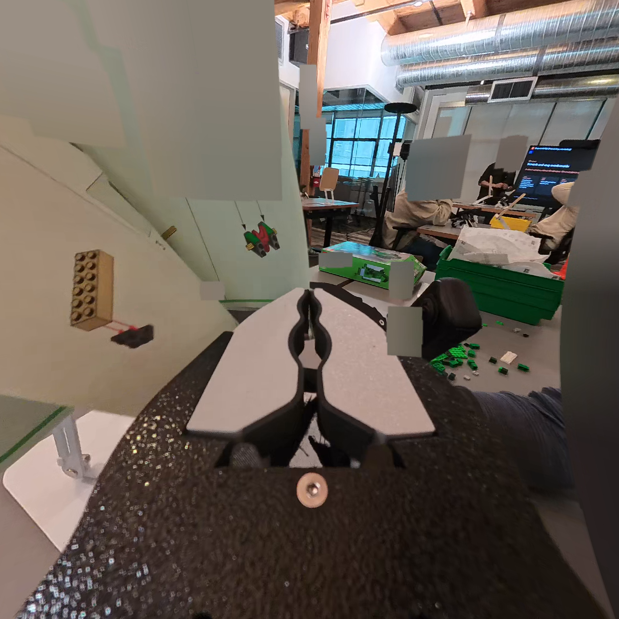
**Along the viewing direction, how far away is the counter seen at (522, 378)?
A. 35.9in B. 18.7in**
B. 18.7in

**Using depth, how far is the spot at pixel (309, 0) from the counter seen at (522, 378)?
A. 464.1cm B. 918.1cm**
A. 464.1cm

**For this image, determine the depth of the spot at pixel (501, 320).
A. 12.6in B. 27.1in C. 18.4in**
B. 27.1in

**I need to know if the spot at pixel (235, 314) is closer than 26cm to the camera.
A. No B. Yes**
B. Yes

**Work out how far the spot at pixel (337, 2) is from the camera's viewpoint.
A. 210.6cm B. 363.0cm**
B. 363.0cm

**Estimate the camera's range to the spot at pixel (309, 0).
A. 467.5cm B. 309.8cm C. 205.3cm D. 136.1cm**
B. 309.8cm

